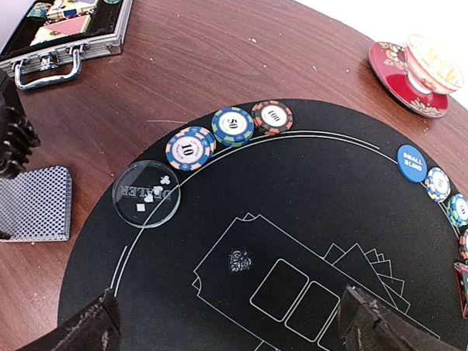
**Question:** Are my fingertips within 10 cm of the blue marker disc at (412,163)?
**Answer:** Nope

